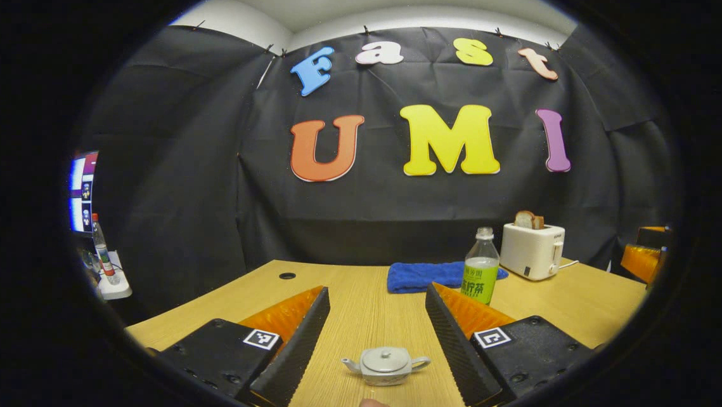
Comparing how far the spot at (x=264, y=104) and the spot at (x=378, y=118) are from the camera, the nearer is the spot at (x=378, y=118).
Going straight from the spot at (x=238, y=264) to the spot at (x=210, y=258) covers 14.2 centimeters.
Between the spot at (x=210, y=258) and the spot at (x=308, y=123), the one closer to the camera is the spot at (x=210, y=258).
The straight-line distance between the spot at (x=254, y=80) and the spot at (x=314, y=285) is 116.0 centimeters.
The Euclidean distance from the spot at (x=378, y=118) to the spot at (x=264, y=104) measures 58.9 centimeters.
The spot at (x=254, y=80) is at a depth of 80.5 centimeters.
